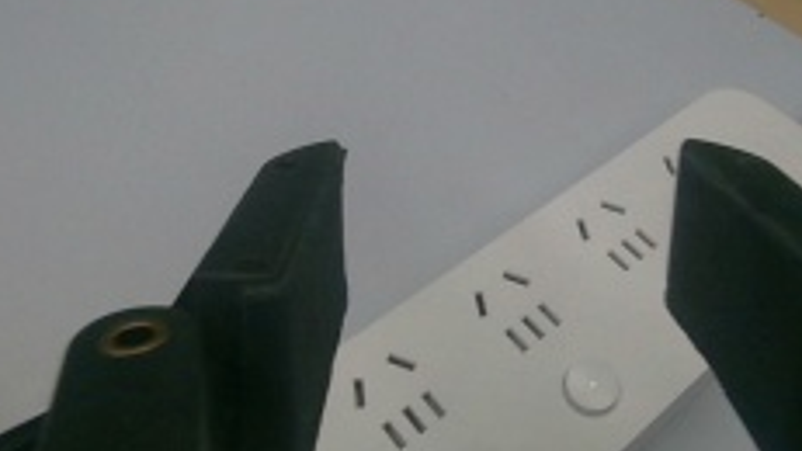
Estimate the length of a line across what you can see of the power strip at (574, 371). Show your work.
Physical span ≈ 6.5 cm
Endpoints: (467, 258), (636, 437)
Apparent span = sqrt((636 - 467)^2 + (437 - 258)^2) = 246 px
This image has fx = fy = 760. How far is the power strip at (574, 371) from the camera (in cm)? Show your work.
Depth = focal length * physical span / apparent span = 760 * 6.5 / 246 = 20.1 cm
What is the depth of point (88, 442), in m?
0.05
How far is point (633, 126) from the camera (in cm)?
30.0
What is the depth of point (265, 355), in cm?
7.0
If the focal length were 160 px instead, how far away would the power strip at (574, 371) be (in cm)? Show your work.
Depth = focal length * physical span / apparent span = 160 * 6.5 / 246 = 4.2 cm
